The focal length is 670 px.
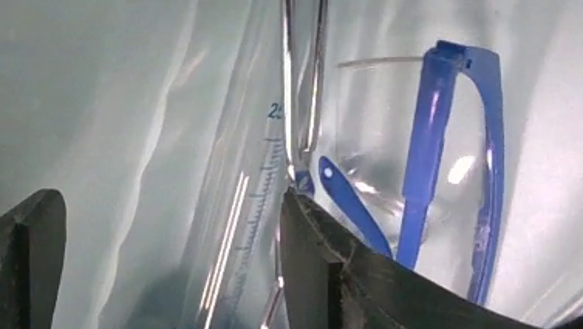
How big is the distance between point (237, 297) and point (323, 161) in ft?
0.22

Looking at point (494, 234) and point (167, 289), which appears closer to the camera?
point (494, 234)

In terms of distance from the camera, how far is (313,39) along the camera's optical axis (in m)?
0.22

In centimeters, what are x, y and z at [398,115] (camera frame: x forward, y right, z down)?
(22.4, 3.4, -1.6)

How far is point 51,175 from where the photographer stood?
0.506ft

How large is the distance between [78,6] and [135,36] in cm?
3.1

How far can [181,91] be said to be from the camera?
0.697ft

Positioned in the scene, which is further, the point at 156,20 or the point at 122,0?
the point at 156,20

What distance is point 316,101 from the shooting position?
0.23 meters

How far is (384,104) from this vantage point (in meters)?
0.22

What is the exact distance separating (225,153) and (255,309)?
0.210 feet

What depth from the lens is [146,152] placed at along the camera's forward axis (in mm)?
206

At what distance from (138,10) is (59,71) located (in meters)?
0.03

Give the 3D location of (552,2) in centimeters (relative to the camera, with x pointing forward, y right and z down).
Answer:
(20.2, 7.4, -4.7)

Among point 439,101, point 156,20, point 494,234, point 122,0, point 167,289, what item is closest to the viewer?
point 122,0

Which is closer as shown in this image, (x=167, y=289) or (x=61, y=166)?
(x=61, y=166)

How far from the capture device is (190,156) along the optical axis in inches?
9.29

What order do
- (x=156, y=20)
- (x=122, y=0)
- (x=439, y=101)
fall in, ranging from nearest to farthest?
1. (x=122, y=0)
2. (x=156, y=20)
3. (x=439, y=101)

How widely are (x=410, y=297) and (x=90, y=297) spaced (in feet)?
0.52

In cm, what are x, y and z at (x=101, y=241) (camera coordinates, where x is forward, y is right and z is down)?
(20.8, -6.0, 2.4)

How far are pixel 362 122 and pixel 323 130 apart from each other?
0.01 meters

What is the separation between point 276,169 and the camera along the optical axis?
0.783 ft

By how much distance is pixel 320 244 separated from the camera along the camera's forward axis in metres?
0.11
